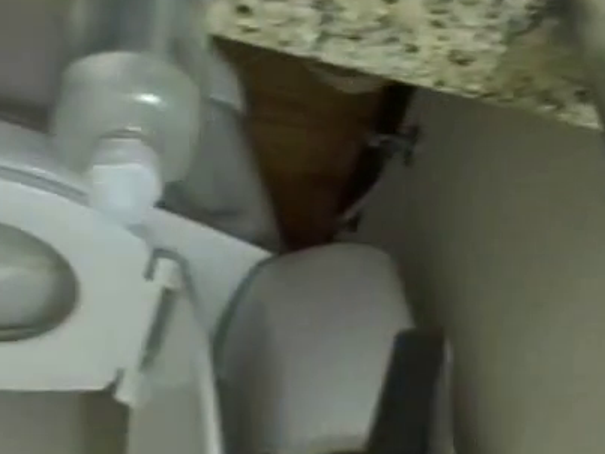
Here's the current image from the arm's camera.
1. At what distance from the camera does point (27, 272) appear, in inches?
Around 55.1 inches
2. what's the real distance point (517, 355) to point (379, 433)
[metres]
Around 0.945 metres
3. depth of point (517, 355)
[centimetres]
Around 104.7 centimetres
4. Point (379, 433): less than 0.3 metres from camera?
Yes
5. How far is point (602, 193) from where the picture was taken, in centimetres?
Around 93.6 centimetres
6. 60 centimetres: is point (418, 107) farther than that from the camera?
Yes
